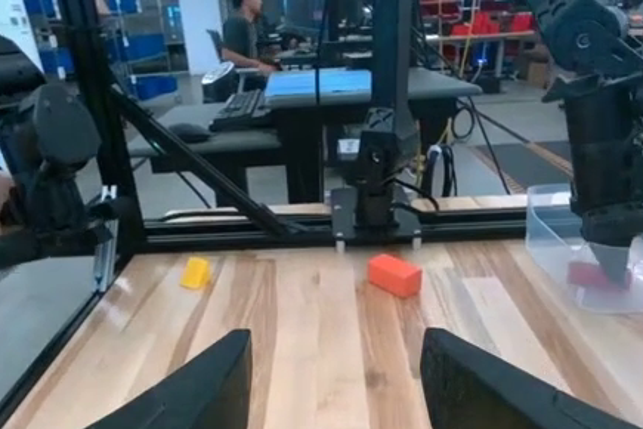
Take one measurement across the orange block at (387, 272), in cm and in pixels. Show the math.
Physical size ≈ 6.5 cm
Endpoints: (369, 265), (419, 286)
Size in pixels = sqrt((419 - 369)^2 + (286 - 265)^2) = 54 px
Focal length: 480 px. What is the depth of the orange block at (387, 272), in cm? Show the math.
Depth = focal length * physical size / size in pixels = 480 * 6.5 / 54 = 57.8 cm
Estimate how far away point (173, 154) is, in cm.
66.3
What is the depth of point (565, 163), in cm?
353.1
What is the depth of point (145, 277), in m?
0.650
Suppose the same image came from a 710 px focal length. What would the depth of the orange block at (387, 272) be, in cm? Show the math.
Depth = focal length * physical size / size in pixels = 710 * 6.5 / 54 = 85.5 cm
